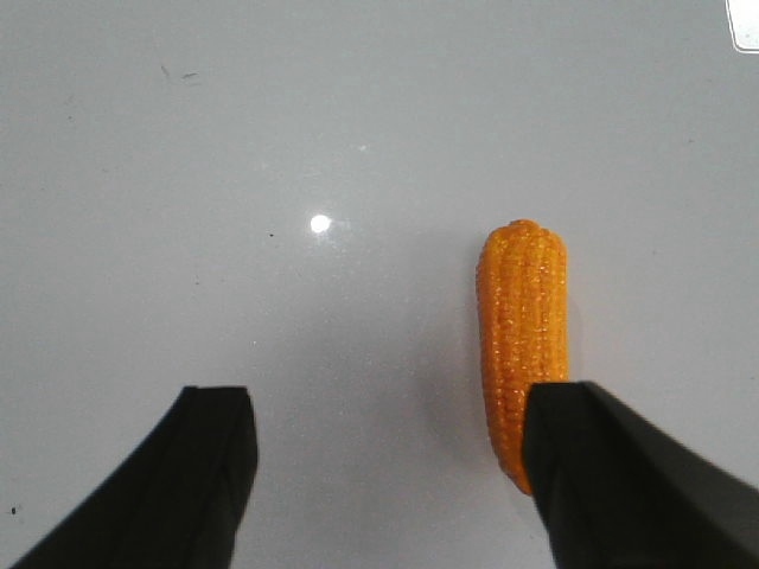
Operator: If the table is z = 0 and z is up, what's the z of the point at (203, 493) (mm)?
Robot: about 231 millimetres
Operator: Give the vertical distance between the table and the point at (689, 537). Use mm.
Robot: about 234 millimetres
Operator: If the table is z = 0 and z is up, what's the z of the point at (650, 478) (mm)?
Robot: about 227 millimetres
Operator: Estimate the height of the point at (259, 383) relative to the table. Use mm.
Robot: about 0 millimetres
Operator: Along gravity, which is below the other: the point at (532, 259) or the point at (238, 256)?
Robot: the point at (238, 256)
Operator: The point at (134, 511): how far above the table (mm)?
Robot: about 235 millimetres
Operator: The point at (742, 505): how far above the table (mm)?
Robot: about 233 millimetres
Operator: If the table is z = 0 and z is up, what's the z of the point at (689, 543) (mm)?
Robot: about 234 millimetres
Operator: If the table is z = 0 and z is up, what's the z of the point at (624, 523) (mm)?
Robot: about 227 millimetres
